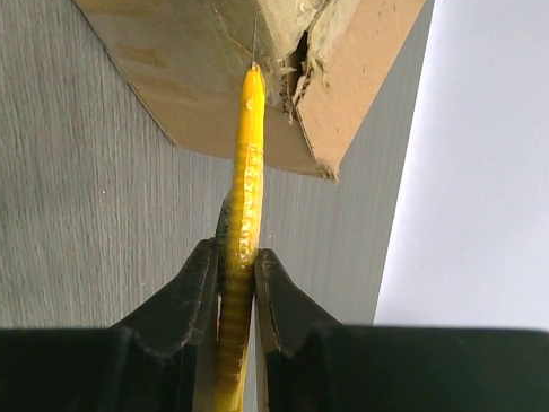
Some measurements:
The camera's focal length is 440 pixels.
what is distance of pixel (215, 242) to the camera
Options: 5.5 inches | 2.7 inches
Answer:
5.5 inches
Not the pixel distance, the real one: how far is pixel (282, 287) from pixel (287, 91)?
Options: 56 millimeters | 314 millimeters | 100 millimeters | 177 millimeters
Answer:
100 millimeters
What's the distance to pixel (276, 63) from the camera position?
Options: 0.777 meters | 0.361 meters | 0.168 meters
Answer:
0.168 meters
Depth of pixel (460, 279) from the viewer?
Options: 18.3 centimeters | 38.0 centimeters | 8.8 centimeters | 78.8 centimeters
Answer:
78.8 centimeters
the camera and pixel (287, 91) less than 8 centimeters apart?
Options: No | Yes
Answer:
No
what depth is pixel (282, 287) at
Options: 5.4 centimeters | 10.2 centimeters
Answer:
10.2 centimeters
